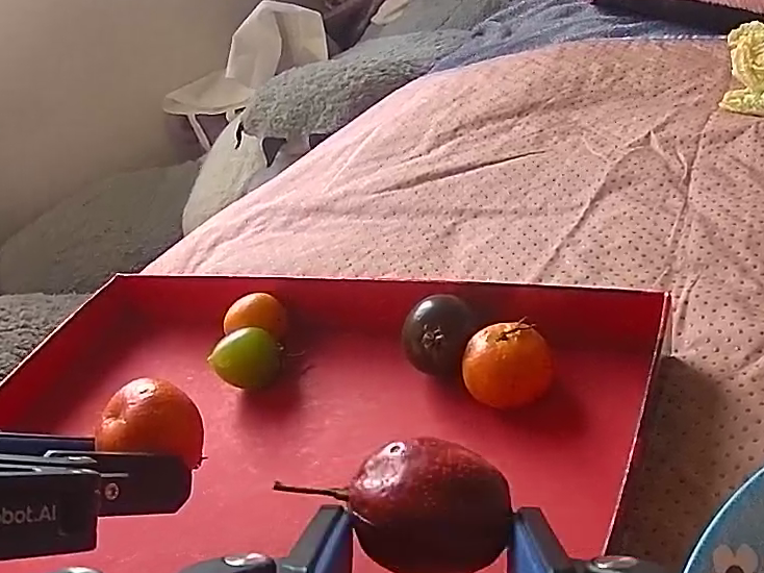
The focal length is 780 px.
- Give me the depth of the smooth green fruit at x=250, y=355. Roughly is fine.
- ~0.37 m
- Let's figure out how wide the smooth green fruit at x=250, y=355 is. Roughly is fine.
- ~0.03 m
